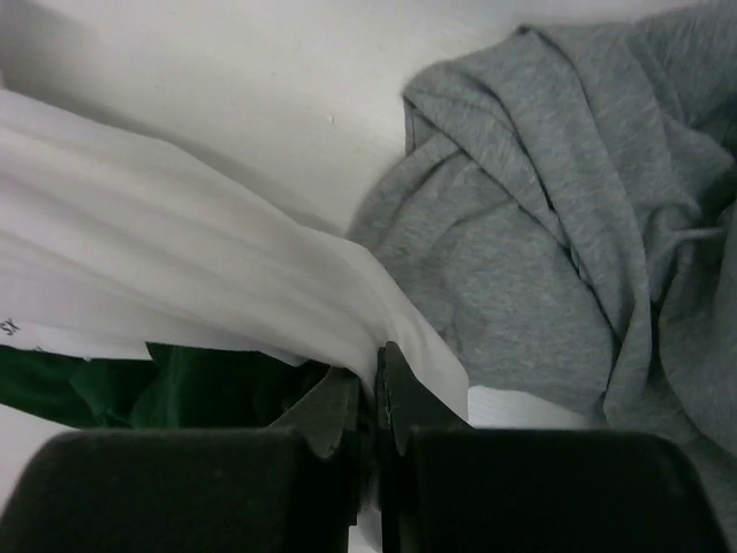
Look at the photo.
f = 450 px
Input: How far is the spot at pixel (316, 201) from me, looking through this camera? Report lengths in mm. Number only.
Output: 252
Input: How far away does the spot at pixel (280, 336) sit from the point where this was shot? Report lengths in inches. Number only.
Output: 5.6
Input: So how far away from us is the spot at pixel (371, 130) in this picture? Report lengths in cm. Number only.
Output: 24.4
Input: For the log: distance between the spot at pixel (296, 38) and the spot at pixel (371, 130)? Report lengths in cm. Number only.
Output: 6.1
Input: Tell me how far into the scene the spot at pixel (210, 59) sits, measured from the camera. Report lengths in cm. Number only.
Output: 23.8
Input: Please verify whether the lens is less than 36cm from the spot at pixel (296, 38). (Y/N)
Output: Y
